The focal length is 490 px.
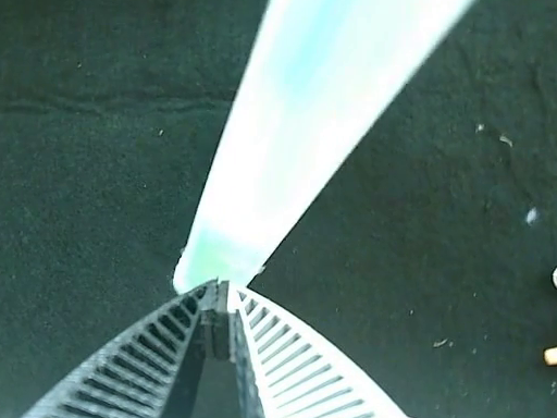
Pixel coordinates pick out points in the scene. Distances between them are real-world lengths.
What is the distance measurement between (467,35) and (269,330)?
19.3cm

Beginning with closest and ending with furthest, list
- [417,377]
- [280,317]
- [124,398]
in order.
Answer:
[124,398] → [280,317] → [417,377]

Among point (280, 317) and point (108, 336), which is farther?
point (108, 336)

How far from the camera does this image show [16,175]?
282 mm

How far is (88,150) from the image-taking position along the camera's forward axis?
274mm

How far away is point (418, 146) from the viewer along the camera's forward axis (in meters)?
0.236

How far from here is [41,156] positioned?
0.920 feet

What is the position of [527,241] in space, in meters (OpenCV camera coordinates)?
(0.108, 0.014, 0.217)

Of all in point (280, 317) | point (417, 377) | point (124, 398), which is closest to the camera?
point (124, 398)

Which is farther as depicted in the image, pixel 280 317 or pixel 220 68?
pixel 220 68

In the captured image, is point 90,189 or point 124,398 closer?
point 124,398

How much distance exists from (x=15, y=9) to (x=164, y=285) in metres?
0.200

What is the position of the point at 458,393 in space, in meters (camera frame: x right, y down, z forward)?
(0.077, 0.079, 0.213)

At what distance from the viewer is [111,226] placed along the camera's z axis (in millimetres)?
263

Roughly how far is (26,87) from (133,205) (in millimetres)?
104

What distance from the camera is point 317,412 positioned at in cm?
8.7

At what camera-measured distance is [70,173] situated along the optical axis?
27.4 centimetres

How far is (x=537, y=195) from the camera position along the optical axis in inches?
8.62

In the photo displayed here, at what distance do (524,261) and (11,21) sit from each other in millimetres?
317

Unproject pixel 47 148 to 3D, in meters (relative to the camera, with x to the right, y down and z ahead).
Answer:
(-0.133, -0.035, 0.281)

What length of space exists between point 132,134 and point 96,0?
0.088m

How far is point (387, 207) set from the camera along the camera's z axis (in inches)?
9.20

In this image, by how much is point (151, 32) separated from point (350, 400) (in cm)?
24.7
